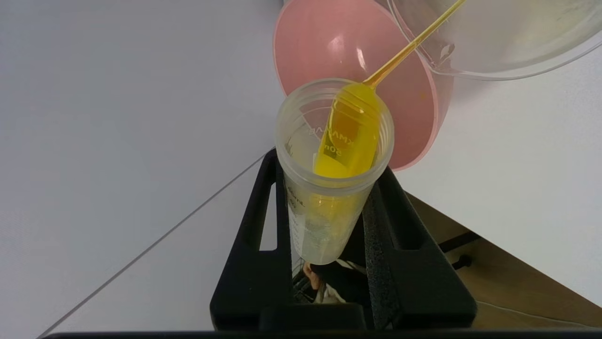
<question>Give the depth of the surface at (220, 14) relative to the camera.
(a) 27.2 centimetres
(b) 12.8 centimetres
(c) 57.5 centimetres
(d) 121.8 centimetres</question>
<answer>(a) 27.2 centimetres</answer>
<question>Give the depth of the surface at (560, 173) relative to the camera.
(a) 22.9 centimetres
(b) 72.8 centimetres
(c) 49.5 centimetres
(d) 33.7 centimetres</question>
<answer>(a) 22.9 centimetres</answer>
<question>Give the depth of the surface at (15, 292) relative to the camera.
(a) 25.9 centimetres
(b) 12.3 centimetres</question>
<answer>(a) 25.9 centimetres</answer>
